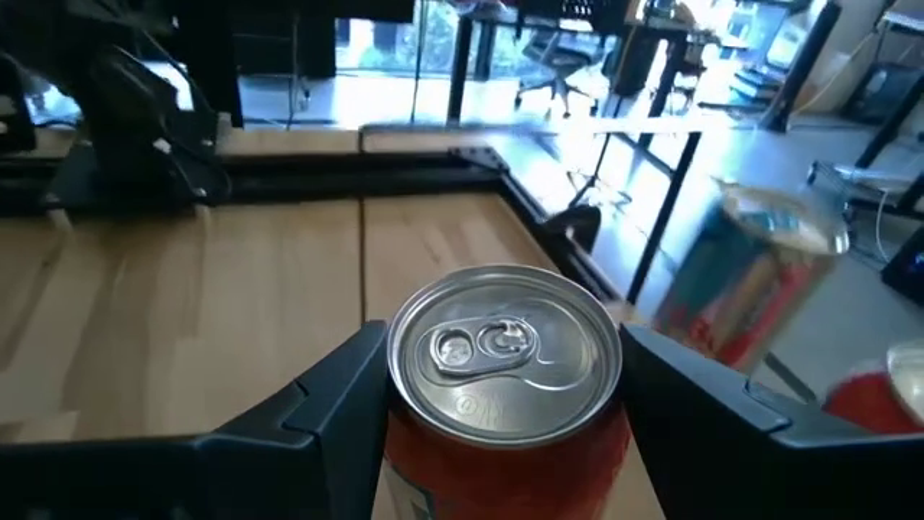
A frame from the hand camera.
The distance between the lens and the can seen at 508,438 is 86 mm.
Measured in the wrist cam image, the can seen at 508,438's vertical distance from the end effector's aim line is 5 mm down.
The side offset from the fingertips to the can seen at 508,438 works out to 3 mm to the left.
